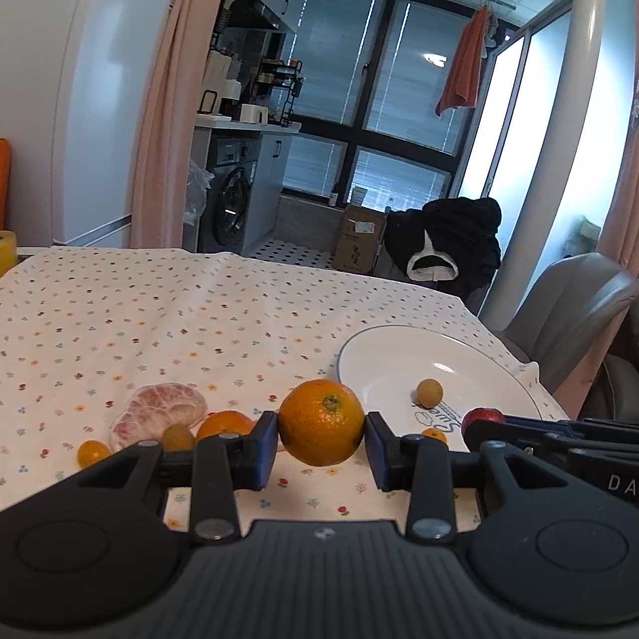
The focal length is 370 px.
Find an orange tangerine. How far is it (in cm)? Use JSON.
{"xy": [321, 422], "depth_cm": 14.0}
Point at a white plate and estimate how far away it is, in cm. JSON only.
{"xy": [477, 364], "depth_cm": 38.5}
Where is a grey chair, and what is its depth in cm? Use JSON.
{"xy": [576, 309], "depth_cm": 97.2}
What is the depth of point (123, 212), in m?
1.031
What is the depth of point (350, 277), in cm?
59.0
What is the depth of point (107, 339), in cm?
31.8
